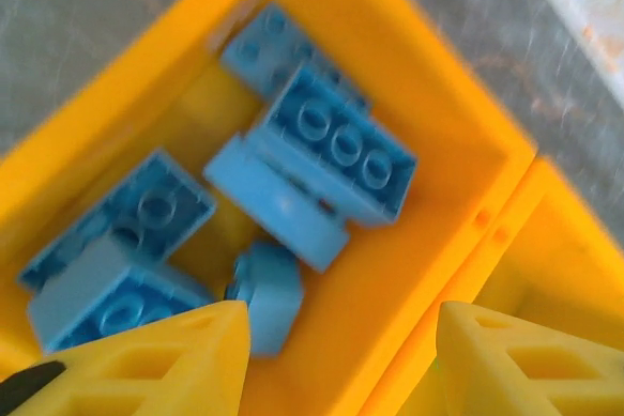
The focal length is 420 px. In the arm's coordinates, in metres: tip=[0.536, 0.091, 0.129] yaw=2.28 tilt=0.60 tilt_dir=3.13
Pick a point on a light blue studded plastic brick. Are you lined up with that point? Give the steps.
Light blue studded plastic brick: pixel (272, 200)
Where the gripper would land if it went straight down: (258, 246)
Offset right in the image ≈ 0.003 m
Offset up in the image ≈ 0.020 m
Image right, in the arm's axes = (cos(yaw), sin(yaw)) = (cos(2.28), sin(2.28)) = (-0.651, 0.759)
Image up, in the arm's axes = (-sin(yaw), cos(yaw)) = (-0.759, -0.651)
Move = offset right × image right + offset up × image up = 0.003 × (-0.651, 0.759) + 0.020 × (-0.759, -0.651) = (-0.017, -0.011) m
New position = tip + move = (0.536, 0.091) + (-0.017, -0.011) = (0.519, 0.080) m
Distance to move = √((-0.017)² + (-0.011)²) = 0.02025 m
Lined up (within 0.02 m)? 0.02025 ≥ 0.02, so no
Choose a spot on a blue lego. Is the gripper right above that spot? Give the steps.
Blue lego: pixel (157, 205)
Where the gripper would land if it went straight down: (258, 246)
Offset right in the image ≈ -0.038 m
Offset up in the image ≈ 0.018 m
Image right, in the arm's axes = (cos(yaw), sin(yaw)) = (cos(2.28), sin(2.28)) = (-0.651, 0.759)
Image up, in the arm's axes = (-sin(yaw), cos(yaw)) = (-0.759, -0.651)
Move = offset right × image right + offset up × image up = -0.038 × (-0.651, 0.759) + 0.018 × (-0.759, -0.651) = (0.011, -0.041) m
New position = tip + move = (0.536, 0.091) + (0.011, -0.041) = (0.547, 0.050) m
Distance to move = √(0.011² + (-0.041)²) = 0.042 m
Lined up (within 0.02 m)? 0.042 ≥ 0.02, so no
